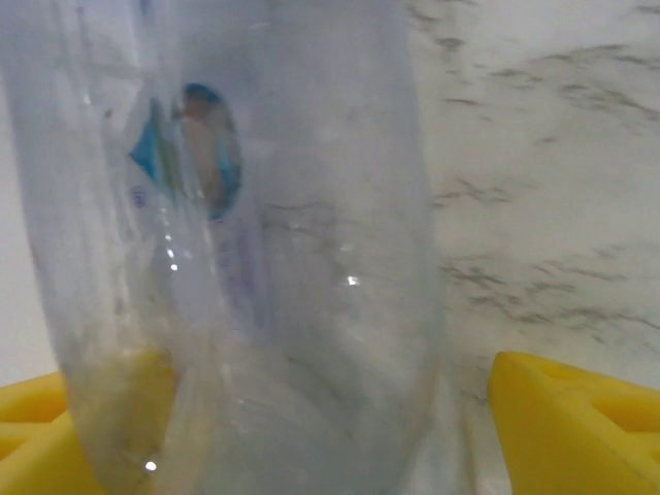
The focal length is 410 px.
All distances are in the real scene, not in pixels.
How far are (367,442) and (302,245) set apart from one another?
0.162ft

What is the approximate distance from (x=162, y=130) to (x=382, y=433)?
0.285 feet

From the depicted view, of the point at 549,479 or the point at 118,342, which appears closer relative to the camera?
the point at 549,479

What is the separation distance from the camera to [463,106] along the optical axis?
90 mm

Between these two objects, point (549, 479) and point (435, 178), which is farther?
point (435, 178)

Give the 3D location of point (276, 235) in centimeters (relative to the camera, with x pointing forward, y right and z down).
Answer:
(9.2, -1.2, -0.2)

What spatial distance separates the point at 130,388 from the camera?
0.077m

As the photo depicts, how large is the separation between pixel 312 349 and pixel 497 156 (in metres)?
0.061

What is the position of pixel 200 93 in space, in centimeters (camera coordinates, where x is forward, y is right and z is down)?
(9.0, -2.9, -3.4)

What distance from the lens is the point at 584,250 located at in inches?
3.63

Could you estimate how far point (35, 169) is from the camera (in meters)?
0.094

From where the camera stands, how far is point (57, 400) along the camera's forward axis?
0.237 feet

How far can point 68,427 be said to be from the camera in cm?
6.1

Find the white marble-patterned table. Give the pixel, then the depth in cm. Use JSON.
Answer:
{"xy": [536, 206], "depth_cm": 9.2}

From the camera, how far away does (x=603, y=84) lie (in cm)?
9.0

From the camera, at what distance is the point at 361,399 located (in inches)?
3.73

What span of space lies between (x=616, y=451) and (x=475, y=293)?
0.137 feet

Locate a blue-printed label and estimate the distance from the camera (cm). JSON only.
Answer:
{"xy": [258, 258], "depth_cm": 9.3}
